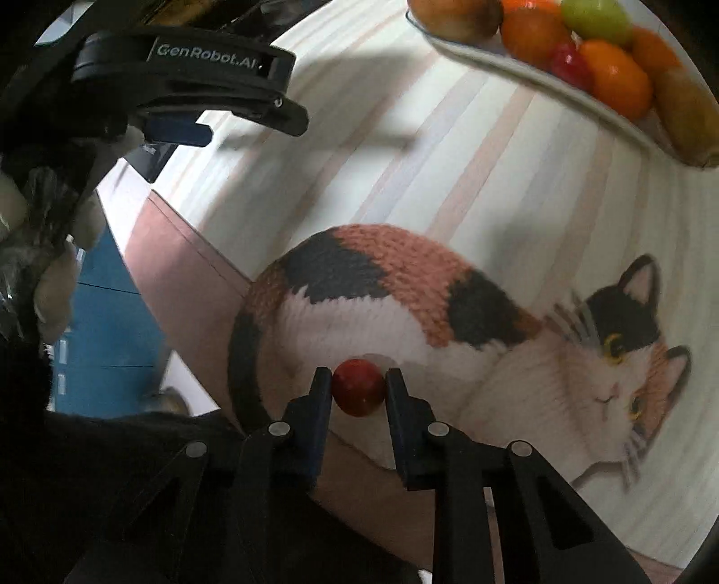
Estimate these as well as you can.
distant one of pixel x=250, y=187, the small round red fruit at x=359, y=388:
Pixel x=250, y=187.
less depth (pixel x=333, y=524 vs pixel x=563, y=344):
Pixel x=563, y=344.
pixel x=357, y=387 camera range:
120 mm.
